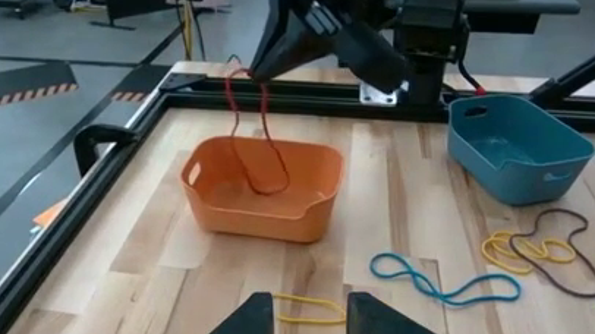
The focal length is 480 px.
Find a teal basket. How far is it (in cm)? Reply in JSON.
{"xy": [525, 170], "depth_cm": 47.2}
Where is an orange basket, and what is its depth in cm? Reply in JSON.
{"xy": [255, 219], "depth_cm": 45.2}
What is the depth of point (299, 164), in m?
0.517
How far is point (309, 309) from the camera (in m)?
0.406
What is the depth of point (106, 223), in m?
0.501
